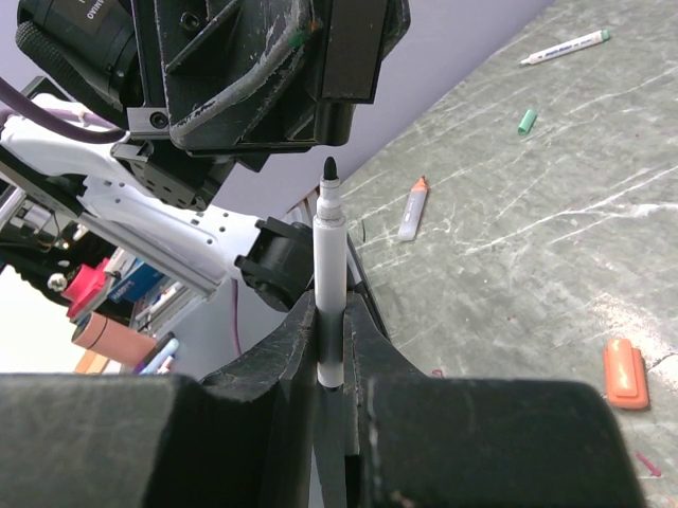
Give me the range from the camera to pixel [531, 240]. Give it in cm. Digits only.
41.1
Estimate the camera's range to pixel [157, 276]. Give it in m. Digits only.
0.987
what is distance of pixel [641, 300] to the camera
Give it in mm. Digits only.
318
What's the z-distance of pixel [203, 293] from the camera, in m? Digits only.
0.782
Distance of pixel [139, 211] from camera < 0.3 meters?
No
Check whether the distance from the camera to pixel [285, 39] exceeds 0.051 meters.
Yes
